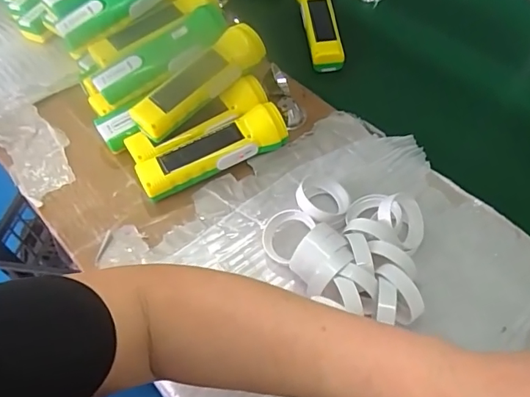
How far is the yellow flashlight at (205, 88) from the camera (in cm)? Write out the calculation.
Opposite edges: (142, 131), (259, 35)
True span ~ 16.6 cm
Span in the image = sqrt((259 - 142)**2 + (131 - 35)**2) = 151 px
Focal length ~ 470 px
Depth = focal length * true span / span in the image = 470 * 16.6 / 151 = 51.7 cm
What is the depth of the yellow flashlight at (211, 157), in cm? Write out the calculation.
Opposite edges: (141, 187), (283, 118)
True span ~ 16.8 cm
Span in the image = sqrt((283 - 141)**2 + (187 - 118)**2) = 158 px
Depth = focal length * true span / span in the image = 470 * 16.8 / 158 = 50.0 cm
